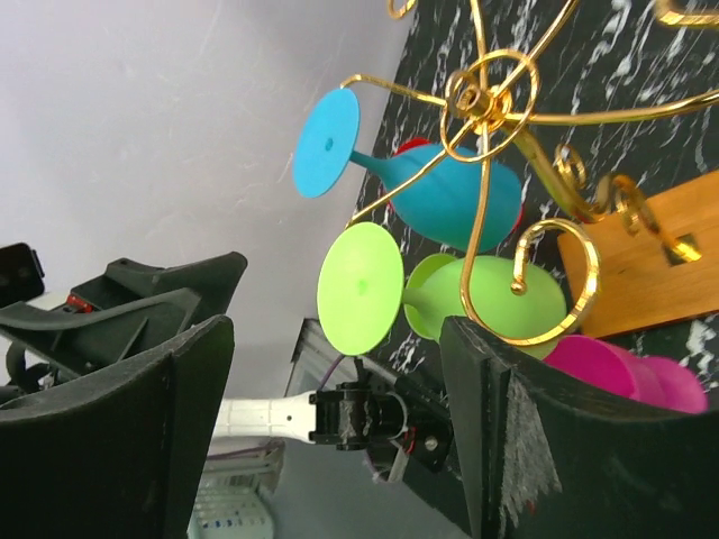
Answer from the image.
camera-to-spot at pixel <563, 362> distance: 33 cm
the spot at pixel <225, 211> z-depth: 73 cm
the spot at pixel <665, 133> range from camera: 44 cm
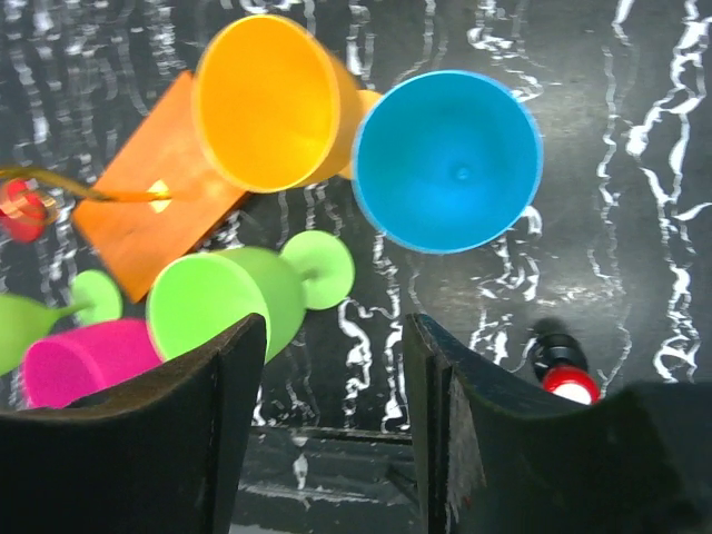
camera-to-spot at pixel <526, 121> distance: 19 cm
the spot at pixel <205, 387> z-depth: 8 cm
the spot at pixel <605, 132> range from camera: 32 cm
